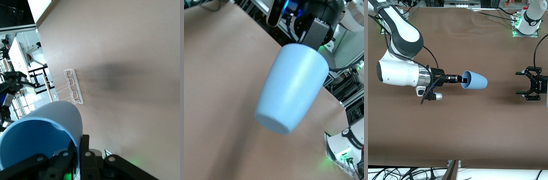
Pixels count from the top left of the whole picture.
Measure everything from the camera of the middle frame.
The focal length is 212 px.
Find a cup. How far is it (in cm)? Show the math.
Position in the image: (291, 89)
Edges: (270, 129), (311, 48)
Size in the image = sqrt((311 - 270)^2 + (129 - 48)^2) = 91 px
Actual size: about 12.7 cm
Distance from the camera = focal length * actual size / size in the image = 212 * 12.7 / 91 = 29.6 cm
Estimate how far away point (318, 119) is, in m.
1.22
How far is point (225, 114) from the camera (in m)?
0.72
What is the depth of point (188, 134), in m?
0.57
